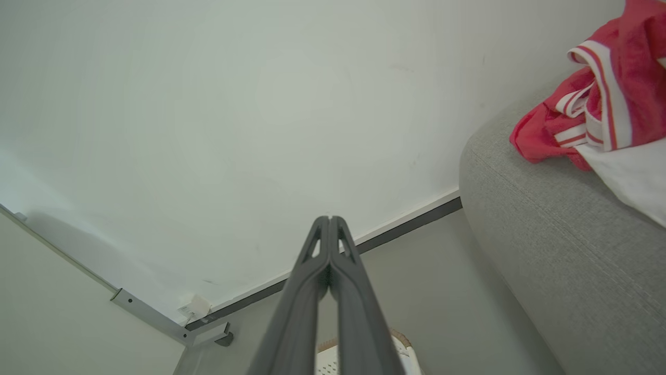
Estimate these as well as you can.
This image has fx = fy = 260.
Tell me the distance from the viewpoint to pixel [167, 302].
1026 millimetres
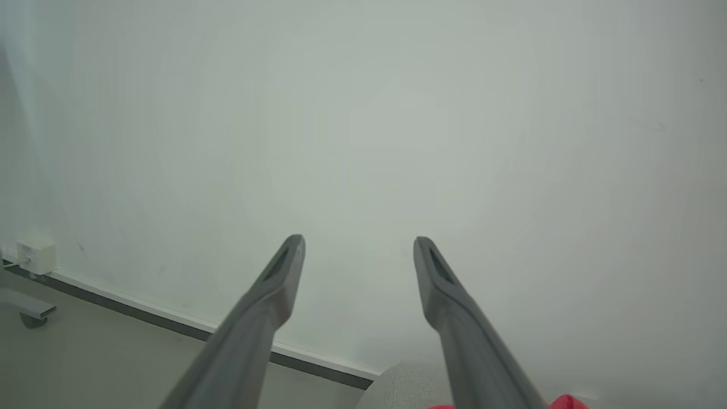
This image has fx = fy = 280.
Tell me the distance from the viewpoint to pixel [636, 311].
624 millimetres
